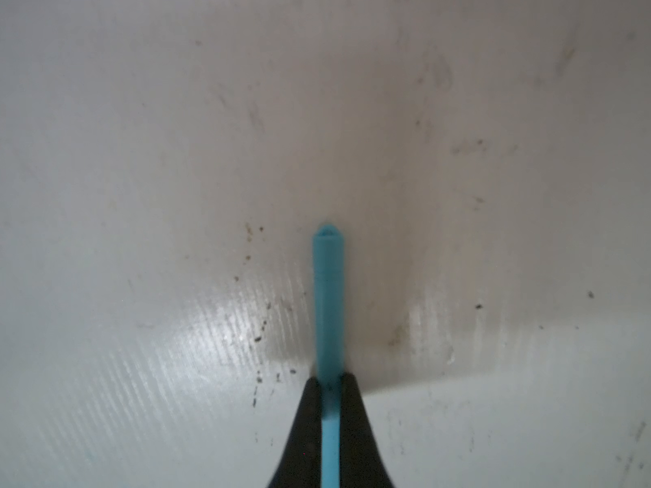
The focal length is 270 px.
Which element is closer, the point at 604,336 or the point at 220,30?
the point at 220,30

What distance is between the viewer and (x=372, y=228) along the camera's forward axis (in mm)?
79

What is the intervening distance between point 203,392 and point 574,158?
13.1cm

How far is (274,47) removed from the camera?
0.212 ft

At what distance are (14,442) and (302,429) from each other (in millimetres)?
114

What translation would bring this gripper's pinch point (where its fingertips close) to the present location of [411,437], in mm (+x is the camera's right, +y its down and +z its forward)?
(33, 17, 7)

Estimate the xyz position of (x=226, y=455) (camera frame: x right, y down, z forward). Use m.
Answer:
(-0.038, 0.075, 0.104)

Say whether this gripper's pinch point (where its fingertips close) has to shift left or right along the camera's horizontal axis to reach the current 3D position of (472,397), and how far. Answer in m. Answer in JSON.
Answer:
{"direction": "right", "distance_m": 0.053}

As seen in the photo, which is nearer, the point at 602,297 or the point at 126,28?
the point at 126,28

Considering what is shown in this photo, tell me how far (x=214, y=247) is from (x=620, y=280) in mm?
122

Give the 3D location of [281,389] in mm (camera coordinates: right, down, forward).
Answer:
(-15, 47, 96)

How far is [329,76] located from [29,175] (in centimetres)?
8.3

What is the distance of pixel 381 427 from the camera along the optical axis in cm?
10.1

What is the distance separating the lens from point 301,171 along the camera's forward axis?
7.3 cm

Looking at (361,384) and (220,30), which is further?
(361,384)

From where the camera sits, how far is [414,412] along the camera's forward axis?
100mm

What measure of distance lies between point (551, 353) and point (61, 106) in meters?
0.158

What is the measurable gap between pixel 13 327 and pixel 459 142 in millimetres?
143

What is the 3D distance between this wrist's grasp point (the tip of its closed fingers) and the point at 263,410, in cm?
2.2

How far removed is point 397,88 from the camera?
6.8 centimetres

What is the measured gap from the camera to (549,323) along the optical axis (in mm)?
89

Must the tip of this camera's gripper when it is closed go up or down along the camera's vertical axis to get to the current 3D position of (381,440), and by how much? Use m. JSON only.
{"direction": "down", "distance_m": 0.019}

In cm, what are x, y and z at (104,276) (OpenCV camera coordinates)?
(-6.6, 0.9, 8.0)

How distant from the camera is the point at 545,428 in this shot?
0.102 m

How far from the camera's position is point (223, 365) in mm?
92
